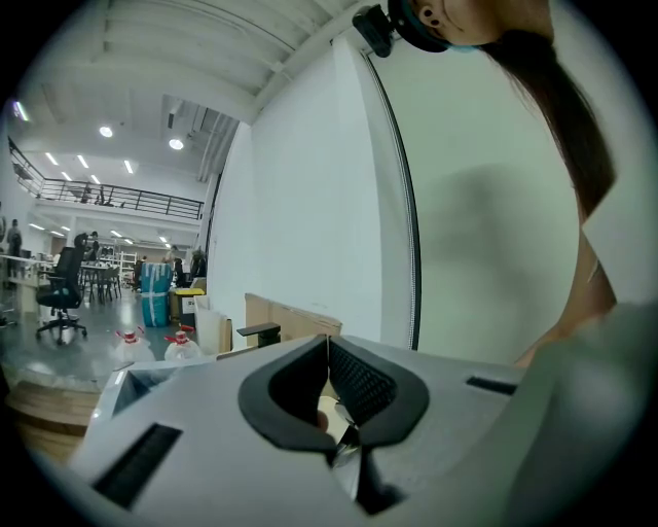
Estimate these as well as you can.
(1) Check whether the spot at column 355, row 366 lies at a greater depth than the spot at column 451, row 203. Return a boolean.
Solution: False
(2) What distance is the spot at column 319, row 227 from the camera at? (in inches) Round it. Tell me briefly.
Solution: 17 in.
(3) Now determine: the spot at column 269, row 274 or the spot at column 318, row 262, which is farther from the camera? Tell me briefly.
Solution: The spot at column 269, row 274 lies farther out.
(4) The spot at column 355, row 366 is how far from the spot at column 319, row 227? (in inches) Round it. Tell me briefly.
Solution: Somewhere around 15 in.
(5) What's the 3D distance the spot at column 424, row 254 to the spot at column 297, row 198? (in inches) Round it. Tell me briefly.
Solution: The distance is about 18 in.
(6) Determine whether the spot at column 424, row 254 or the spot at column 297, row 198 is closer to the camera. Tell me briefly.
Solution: That would be the spot at column 424, row 254.
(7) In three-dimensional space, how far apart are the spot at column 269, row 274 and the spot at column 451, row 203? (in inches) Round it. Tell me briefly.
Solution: Estimated: 27 in.
